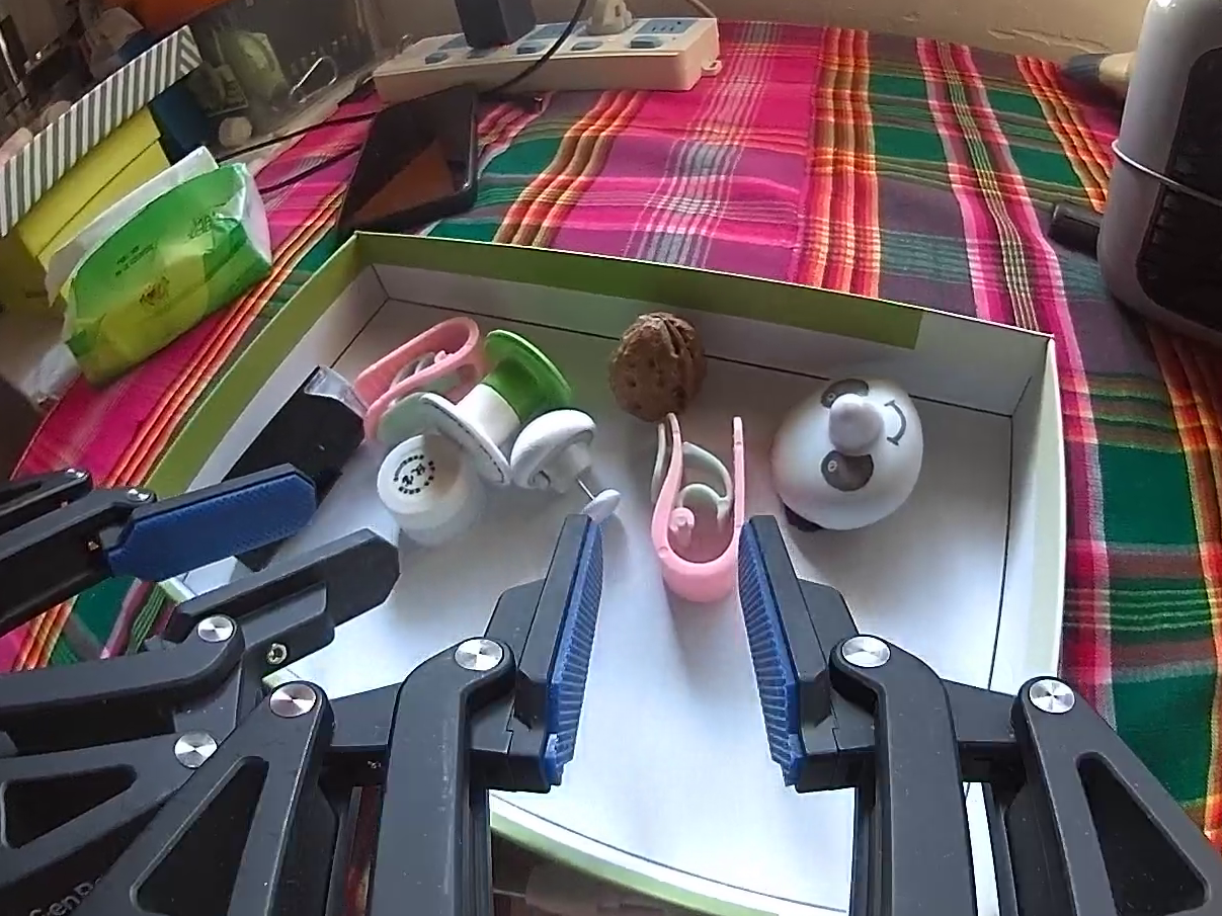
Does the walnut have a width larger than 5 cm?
no
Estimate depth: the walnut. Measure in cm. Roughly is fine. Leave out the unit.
17
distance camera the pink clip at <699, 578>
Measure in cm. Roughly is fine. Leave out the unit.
14
